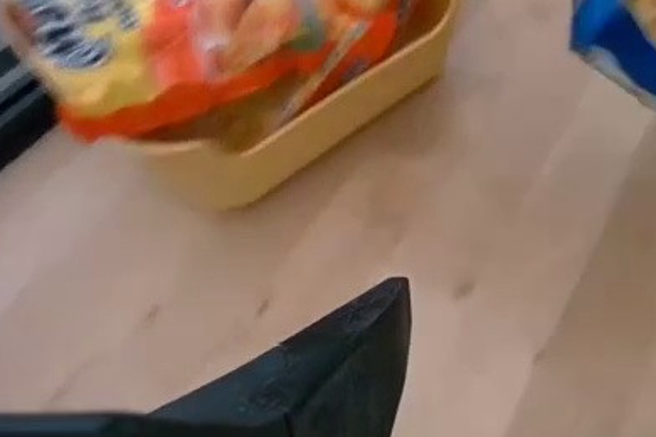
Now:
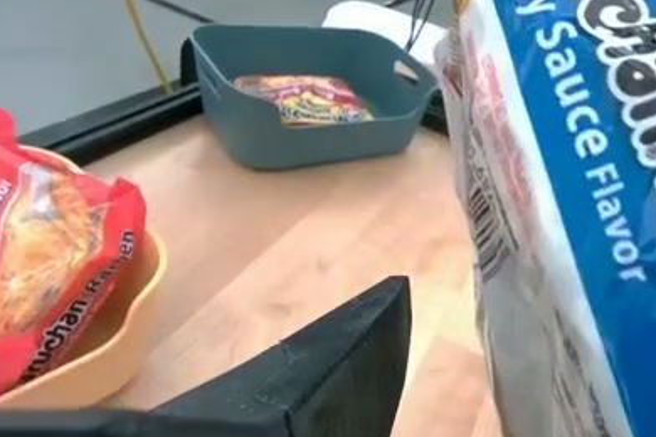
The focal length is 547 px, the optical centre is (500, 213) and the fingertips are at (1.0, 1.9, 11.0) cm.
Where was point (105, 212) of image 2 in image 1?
out of view
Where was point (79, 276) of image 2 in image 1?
out of view
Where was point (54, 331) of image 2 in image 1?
[398, 18]
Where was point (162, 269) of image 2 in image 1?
out of view
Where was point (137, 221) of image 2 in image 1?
out of view
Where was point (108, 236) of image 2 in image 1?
out of view
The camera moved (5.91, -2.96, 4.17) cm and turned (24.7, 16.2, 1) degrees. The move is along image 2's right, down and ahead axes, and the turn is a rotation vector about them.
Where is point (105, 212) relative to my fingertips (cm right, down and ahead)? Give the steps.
In image 1: out of view, so can't triangulate
Depth by eye ≈ 26.0 cm
Right of the camera ≈ -19.1 cm
Down from the camera ≈ -0.1 cm
Offset = (right, down, depth) - fingertips = (-19.1, -0.1, 26.0) - (1.0, 1.9, 11.0) = (-20.1, -2.0, 15.0) cm
Between the fingers? no
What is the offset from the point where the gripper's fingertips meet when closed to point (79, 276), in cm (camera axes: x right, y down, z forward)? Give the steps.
In image 1: out of view, so can't triangulate
Depth by eye ≈ 25.1 cm
Right of the camera ≈ -19.6 cm
Down from the camera ≈ 2.9 cm
Offset = (right, down, depth) - fingertips = (-19.6, 2.9, 25.1) - (1.0, 1.9, 11.0) = (-20.6, 1.0, 14.1) cm
Between the fingers? no
